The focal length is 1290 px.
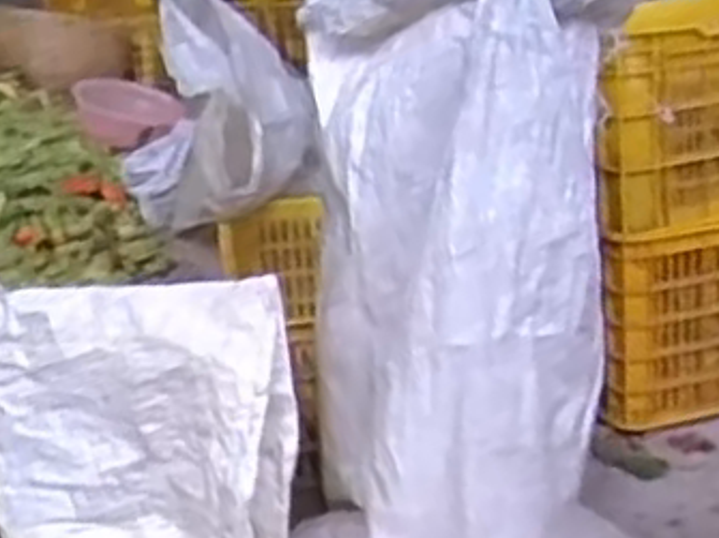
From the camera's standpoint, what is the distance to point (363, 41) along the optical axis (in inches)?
59.53

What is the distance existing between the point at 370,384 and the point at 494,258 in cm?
33.2

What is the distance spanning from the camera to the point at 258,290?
1.400 m

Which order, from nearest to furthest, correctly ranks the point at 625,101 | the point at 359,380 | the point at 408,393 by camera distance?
1. the point at 408,393
2. the point at 359,380
3. the point at 625,101

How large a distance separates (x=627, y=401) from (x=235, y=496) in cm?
86.7

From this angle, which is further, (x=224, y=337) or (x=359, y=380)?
(x=359, y=380)

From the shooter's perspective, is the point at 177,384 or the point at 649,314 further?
the point at 649,314

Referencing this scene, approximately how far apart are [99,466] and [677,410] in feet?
3.240

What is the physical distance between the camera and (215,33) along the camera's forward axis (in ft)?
7.418

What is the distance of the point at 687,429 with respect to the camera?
2.054 metres

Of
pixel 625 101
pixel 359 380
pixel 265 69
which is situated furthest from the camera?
pixel 265 69

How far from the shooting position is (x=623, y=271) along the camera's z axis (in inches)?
77.89

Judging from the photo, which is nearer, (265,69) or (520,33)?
(520,33)

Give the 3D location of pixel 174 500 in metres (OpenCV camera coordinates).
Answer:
(-0.208, 0.261, 1.466)

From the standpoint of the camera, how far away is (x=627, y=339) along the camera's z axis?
202.1cm

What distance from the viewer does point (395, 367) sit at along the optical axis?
1.385 metres

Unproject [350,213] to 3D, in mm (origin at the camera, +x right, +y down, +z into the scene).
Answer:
(-10, -67, 1524)

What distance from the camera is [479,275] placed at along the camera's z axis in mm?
1344

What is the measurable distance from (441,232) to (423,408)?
188mm

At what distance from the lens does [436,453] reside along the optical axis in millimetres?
1387

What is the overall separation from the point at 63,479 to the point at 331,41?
602mm

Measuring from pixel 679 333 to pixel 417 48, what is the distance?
31.79 inches

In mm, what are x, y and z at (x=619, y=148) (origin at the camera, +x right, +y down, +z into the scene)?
(384, -178, 1897)
